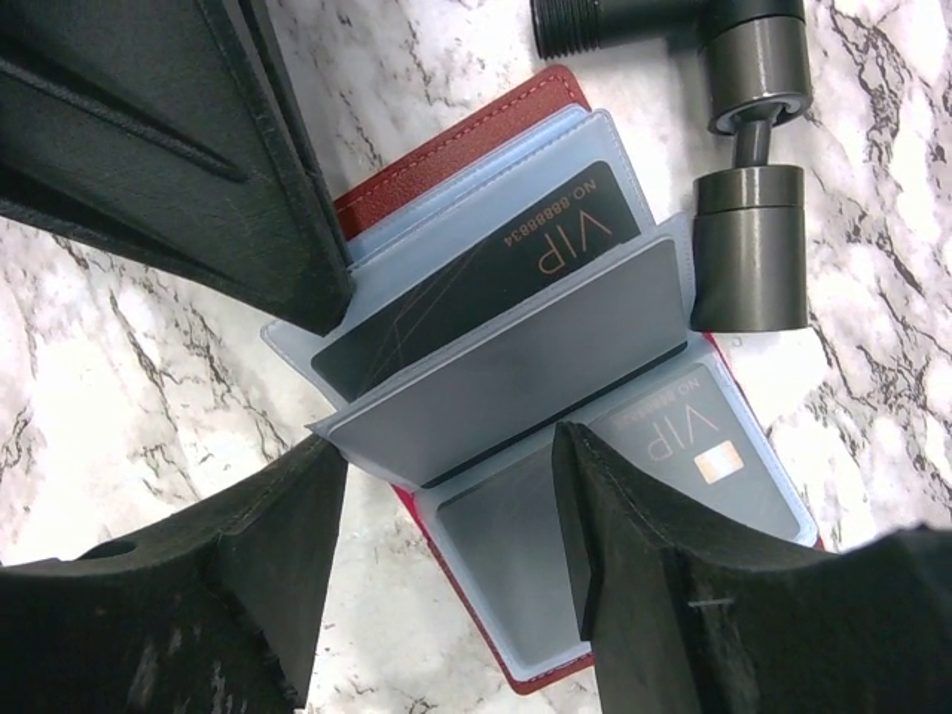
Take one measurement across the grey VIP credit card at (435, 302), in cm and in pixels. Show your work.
Physical size ~ 8.5 cm
Edges: (318, 371), (623, 194)
Apparent size = sqrt((623 - 318)**2 + (371 - 194)**2) = 353 px
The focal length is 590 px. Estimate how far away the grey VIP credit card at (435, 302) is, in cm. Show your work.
Distance from the camera = focal length * physical size / apparent size = 590 * 8.5 / 353 = 14.2 cm
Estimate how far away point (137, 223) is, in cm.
11.3
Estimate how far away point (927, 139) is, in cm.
15.5
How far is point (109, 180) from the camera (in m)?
0.11
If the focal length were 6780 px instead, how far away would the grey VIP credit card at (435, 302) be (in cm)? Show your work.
Distance from the camera = focal length * physical size / apparent size = 6780 * 8.5 / 353 = 163.3 cm
